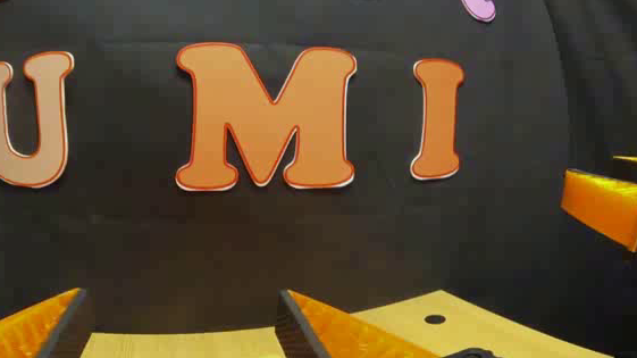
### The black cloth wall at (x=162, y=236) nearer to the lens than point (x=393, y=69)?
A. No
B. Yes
B

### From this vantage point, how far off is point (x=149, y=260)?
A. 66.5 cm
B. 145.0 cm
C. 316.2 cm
A

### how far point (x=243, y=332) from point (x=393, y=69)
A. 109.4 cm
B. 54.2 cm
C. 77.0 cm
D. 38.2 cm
C

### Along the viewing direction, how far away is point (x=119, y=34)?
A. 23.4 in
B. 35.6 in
A

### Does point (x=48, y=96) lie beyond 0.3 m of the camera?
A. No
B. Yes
B

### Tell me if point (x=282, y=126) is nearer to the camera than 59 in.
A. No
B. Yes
B

